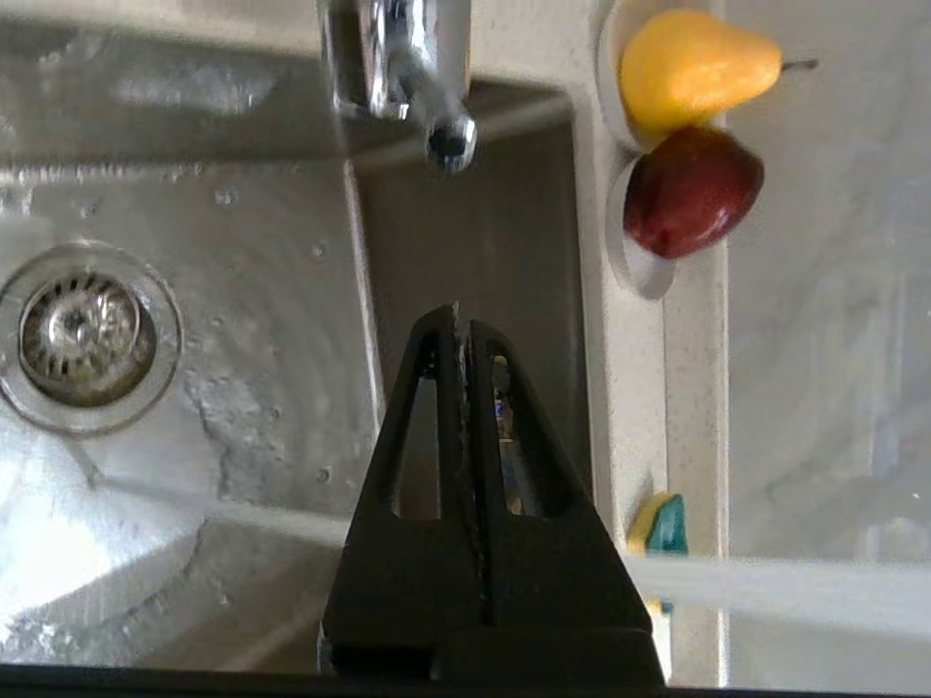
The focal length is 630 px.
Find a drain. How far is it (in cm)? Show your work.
Location: (84, 331)
Opposite edges: (11, 404), (153, 276)
Apparent span = sqrt((153 - 11)**2 + (404 - 276)**2) = 191 px
Physical span ~ 12.1 cm
Distance = focal length * physical span / apparent span = 630 * 12.1 / 191 = 39.9 cm
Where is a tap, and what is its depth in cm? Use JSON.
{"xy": [412, 85], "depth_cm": 20.5}
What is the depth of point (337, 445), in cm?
57.4
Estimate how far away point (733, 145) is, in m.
0.426
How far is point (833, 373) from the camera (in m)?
0.473
